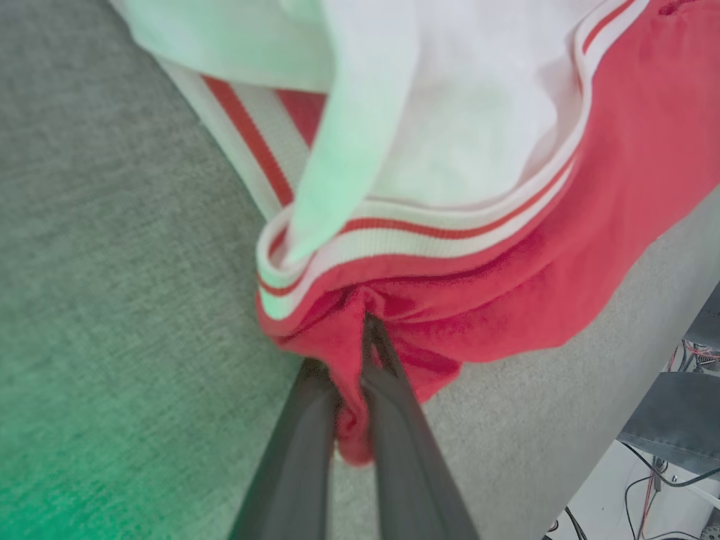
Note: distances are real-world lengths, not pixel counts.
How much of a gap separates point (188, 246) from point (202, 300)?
12 mm

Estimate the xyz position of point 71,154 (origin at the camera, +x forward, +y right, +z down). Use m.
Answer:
(0.065, -0.053, -0.021)

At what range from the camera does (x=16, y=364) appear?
0.07 m

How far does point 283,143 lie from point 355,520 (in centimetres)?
10.6

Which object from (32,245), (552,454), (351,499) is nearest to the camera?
(32,245)

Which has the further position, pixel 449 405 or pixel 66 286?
pixel 449 405

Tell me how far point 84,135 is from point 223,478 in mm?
80

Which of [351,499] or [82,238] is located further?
[351,499]

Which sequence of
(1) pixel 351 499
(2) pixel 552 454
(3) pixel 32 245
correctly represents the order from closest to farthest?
(3) pixel 32 245 < (1) pixel 351 499 < (2) pixel 552 454

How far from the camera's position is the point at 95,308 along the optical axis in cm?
7.0

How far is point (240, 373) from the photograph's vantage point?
0.09m

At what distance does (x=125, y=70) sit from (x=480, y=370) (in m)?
0.13

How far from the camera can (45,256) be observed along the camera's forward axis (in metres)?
0.07

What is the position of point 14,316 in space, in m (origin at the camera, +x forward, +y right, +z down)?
(0.064, -0.063, 0.008)

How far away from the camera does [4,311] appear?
0.06 metres

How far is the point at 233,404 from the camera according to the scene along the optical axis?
0.282 feet

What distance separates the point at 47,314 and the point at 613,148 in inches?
7.06

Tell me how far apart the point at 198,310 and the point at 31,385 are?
1.27 inches

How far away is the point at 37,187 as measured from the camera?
63 mm

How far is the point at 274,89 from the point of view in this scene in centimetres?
7.5

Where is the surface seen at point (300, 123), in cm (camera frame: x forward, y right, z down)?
(7.9, -1.3, -3.2)

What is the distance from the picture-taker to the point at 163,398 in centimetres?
7.8
